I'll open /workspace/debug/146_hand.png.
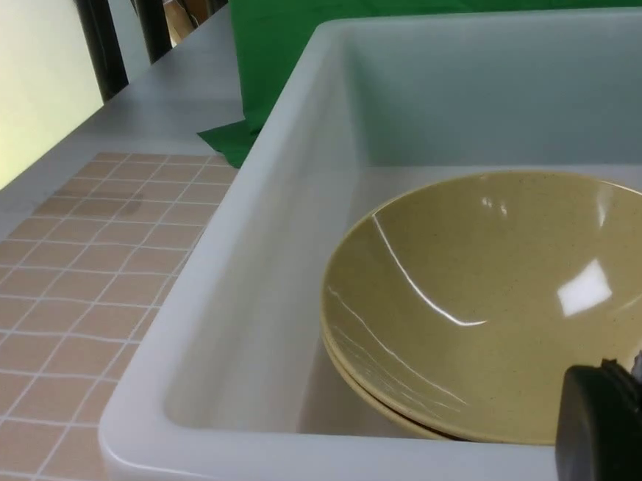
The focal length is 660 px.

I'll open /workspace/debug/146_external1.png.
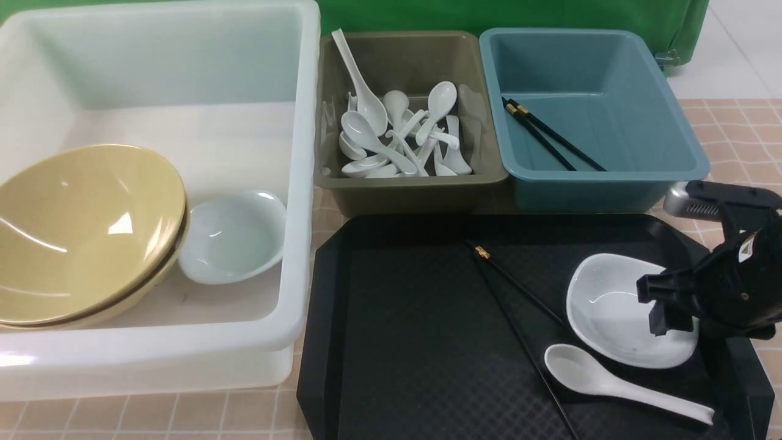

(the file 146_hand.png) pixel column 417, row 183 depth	650 mm
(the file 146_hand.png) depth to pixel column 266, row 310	372 mm
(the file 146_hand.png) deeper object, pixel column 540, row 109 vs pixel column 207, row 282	pixel column 540, row 109
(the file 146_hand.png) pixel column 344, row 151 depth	611 mm
